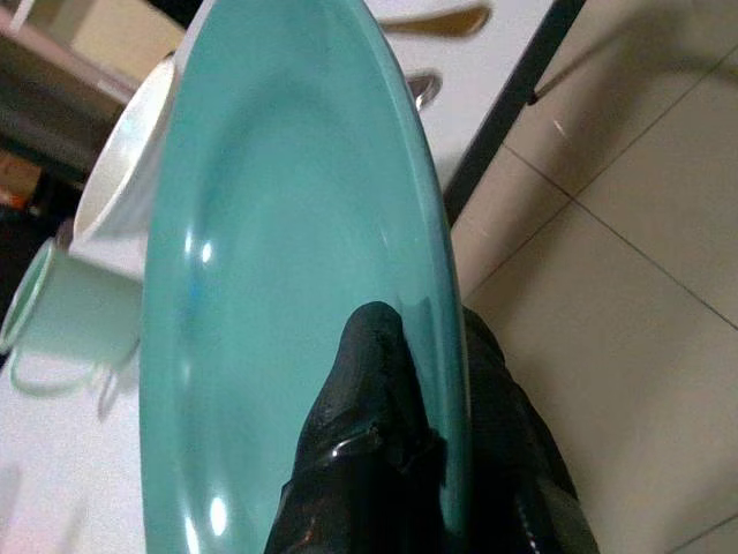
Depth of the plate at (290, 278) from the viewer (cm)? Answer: 14.5 centimetres
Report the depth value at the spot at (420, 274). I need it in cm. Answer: 6.4 centimetres
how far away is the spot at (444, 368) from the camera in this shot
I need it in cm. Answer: 6.1 centimetres
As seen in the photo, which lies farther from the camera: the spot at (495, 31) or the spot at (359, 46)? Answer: the spot at (495, 31)
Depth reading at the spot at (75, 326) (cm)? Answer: 34.7 centimetres
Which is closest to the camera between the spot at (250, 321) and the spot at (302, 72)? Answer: the spot at (302, 72)
